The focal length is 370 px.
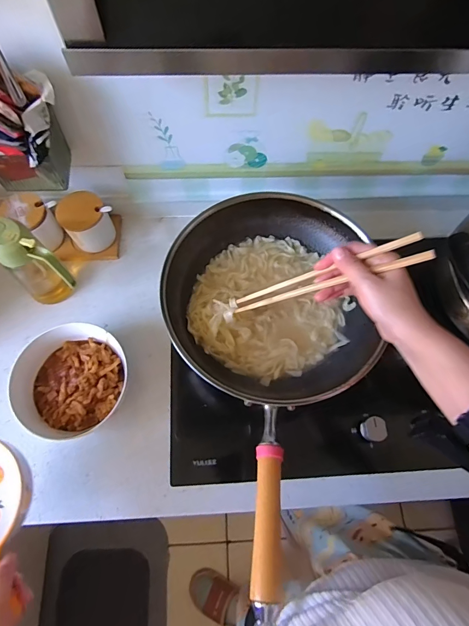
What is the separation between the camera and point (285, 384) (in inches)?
21.10

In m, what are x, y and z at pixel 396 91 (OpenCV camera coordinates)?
(0.239, -0.326, 0.540)

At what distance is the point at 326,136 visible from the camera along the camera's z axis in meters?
0.606

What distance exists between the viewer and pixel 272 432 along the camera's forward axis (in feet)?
1.493

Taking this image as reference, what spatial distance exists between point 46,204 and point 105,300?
19.6cm

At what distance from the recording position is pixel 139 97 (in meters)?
0.533

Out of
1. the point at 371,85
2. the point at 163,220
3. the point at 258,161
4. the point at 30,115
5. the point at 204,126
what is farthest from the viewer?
the point at 163,220

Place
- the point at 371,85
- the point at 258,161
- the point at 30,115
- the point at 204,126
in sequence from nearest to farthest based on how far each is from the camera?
the point at 30,115, the point at 371,85, the point at 204,126, the point at 258,161

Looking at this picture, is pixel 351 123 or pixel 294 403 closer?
pixel 294 403

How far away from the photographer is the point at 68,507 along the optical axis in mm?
548

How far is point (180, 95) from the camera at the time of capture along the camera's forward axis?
1.730 feet

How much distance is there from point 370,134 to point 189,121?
298 millimetres

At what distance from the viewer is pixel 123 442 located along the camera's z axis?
590mm

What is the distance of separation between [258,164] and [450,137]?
0.329 m

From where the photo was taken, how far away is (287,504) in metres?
0.564

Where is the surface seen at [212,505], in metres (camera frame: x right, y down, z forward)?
(-0.033, 0.293, 0.560)

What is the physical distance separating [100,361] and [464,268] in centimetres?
53.4

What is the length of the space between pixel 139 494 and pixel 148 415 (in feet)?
0.386

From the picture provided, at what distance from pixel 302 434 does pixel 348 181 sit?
0.557m

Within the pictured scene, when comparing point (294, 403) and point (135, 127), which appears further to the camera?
point (135, 127)

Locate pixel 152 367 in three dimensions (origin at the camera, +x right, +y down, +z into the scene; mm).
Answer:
(-139, 93, 620)

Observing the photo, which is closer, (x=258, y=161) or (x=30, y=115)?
(x=30, y=115)

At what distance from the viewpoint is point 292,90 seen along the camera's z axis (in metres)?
0.530
